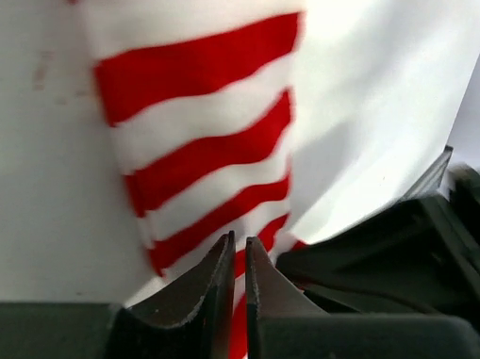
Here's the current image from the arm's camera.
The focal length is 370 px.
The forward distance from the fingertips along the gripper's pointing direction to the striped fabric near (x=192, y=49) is 0.023m.
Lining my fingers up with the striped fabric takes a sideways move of 0.013m to the left.
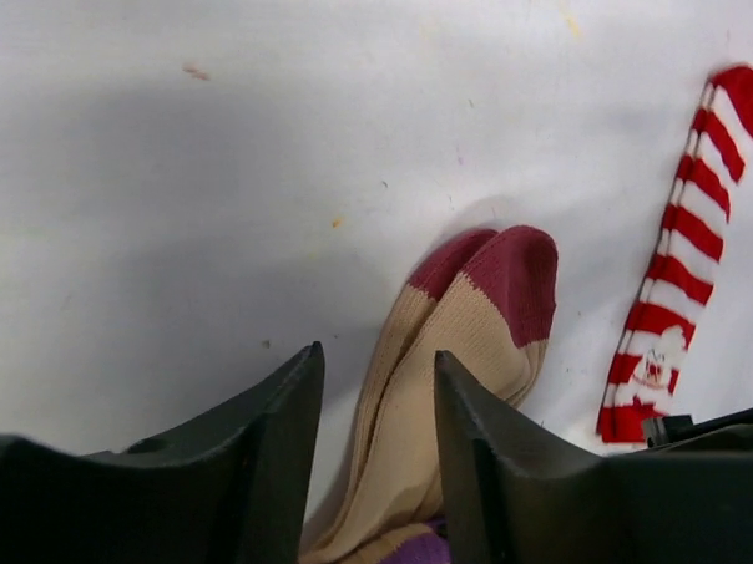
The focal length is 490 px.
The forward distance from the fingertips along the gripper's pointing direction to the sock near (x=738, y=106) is 0.213m.
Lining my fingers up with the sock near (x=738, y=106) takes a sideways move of 0.220m to the right.
